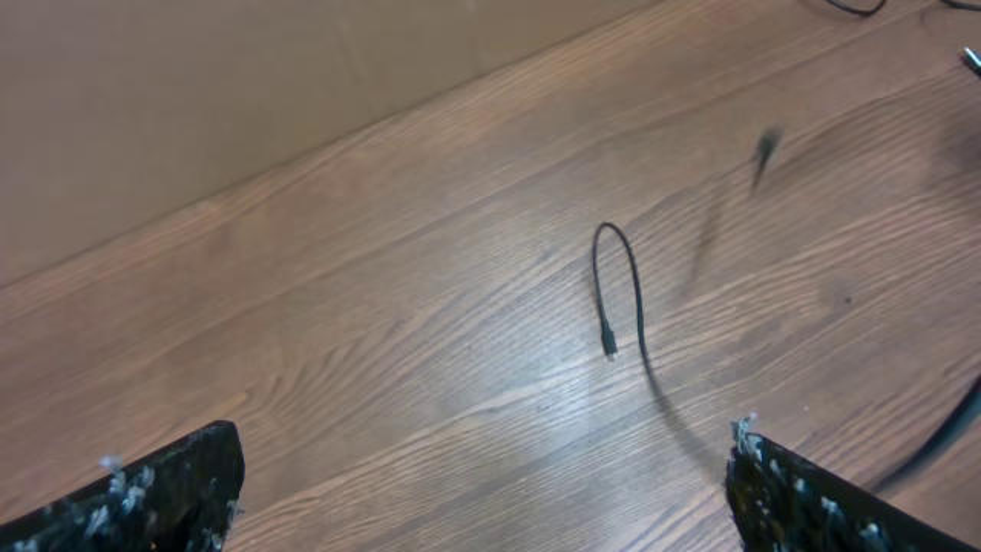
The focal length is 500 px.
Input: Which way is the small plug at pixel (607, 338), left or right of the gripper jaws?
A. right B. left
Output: A
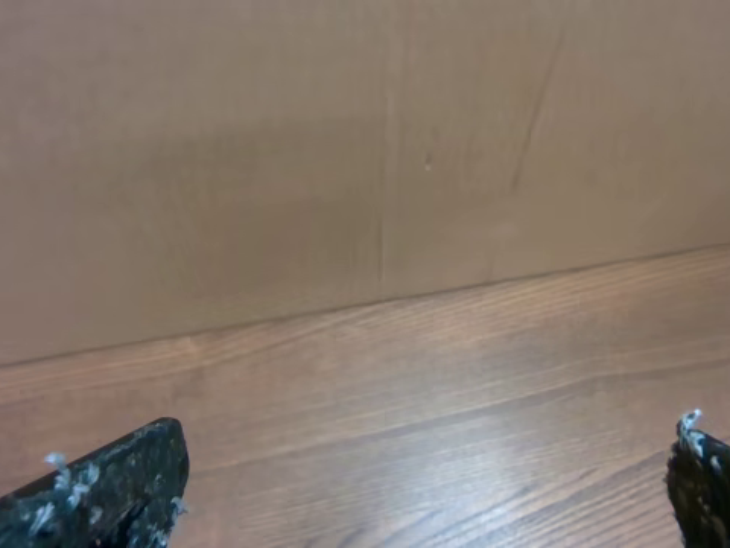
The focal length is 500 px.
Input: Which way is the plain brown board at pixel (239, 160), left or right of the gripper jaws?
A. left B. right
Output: A
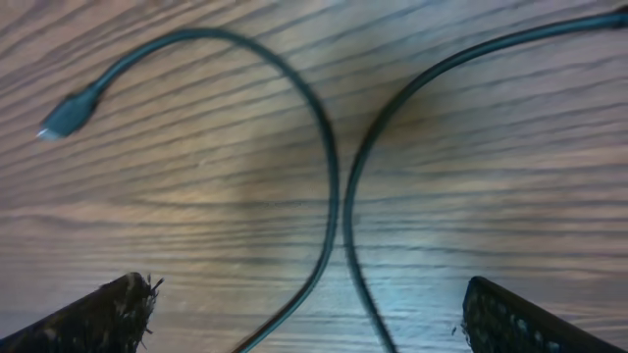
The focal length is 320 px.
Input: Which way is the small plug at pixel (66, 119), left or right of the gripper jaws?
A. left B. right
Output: A
